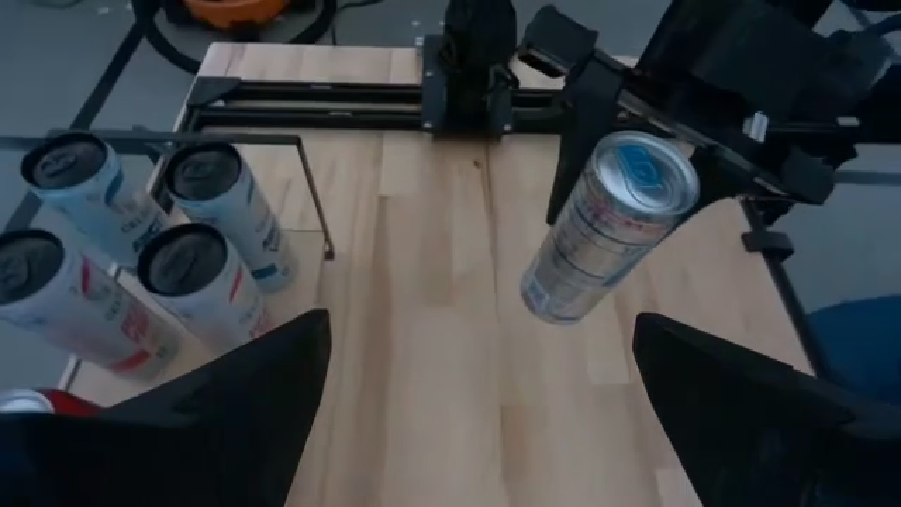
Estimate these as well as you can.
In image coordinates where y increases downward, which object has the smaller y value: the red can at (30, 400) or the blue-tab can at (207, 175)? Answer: The blue-tab can
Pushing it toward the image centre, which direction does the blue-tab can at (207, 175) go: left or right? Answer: Right
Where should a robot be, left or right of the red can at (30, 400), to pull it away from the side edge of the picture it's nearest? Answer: Right
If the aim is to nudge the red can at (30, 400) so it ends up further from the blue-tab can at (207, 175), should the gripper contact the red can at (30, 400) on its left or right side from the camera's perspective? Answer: Right
